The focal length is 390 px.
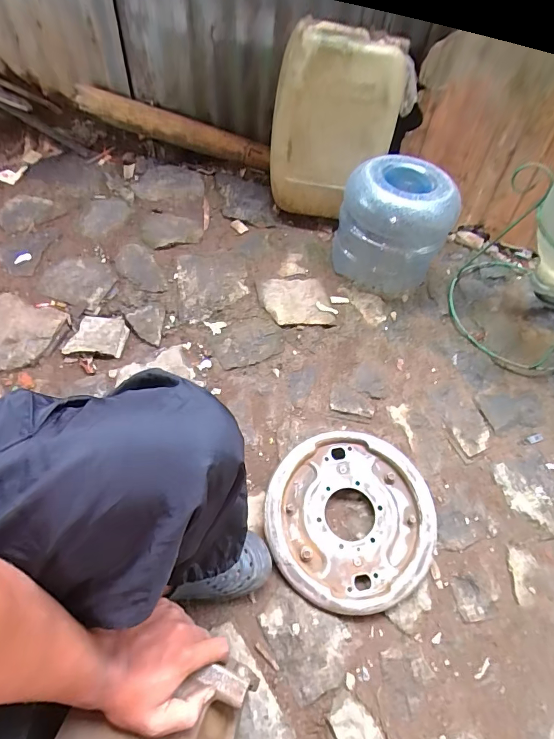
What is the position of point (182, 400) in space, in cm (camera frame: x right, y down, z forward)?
(-7.1, 2.3, 29.6)

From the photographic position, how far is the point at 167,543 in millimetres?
284

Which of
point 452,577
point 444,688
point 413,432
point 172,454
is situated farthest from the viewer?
point 413,432

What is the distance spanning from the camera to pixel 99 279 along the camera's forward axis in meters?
0.907

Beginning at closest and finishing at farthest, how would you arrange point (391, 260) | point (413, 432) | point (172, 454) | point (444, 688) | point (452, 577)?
point (172, 454)
point (444, 688)
point (452, 577)
point (413, 432)
point (391, 260)

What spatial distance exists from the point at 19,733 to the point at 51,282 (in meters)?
0.790

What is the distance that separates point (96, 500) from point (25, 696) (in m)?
0.162

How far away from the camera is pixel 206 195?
3.544ft

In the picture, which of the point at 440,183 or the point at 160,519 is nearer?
the point at 160,519

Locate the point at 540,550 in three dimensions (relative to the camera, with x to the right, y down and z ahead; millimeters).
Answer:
(488, 335, 729)

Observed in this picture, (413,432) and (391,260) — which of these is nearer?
(413,432)

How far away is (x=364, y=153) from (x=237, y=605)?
100.2cm

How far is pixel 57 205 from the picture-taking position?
94.7cm

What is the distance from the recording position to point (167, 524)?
28.2 centimetres

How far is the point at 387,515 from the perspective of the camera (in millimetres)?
707

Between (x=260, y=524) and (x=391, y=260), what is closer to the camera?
(x=260, y=524)

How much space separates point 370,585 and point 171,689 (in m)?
0.391

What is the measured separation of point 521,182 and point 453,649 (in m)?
1.071

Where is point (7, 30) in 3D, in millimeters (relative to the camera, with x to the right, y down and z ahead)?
(-624, -786, 911)

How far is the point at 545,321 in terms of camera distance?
99.3 centimetres

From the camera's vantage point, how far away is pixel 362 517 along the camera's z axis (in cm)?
73.0

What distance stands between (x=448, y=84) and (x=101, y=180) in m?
0.889

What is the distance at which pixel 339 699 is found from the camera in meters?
0.590
